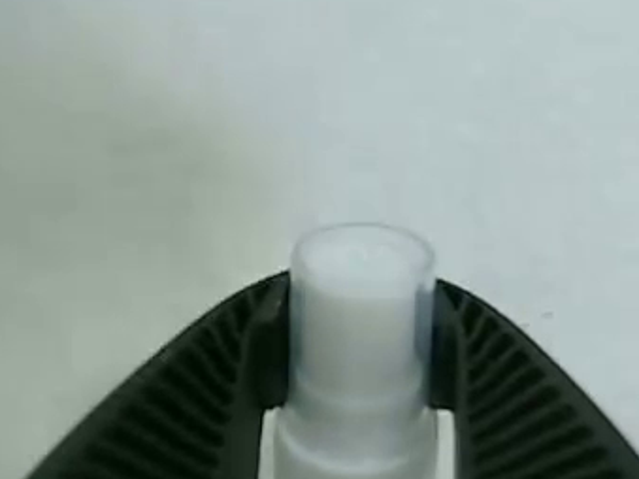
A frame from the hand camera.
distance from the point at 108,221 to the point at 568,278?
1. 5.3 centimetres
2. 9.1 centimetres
2.
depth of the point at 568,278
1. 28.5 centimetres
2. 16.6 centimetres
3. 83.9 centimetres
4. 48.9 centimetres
2.
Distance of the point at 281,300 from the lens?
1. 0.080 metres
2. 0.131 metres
2.
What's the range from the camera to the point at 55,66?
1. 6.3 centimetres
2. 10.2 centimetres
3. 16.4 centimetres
3.
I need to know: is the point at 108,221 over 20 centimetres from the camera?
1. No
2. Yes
1.
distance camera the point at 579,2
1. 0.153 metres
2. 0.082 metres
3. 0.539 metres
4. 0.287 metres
1.
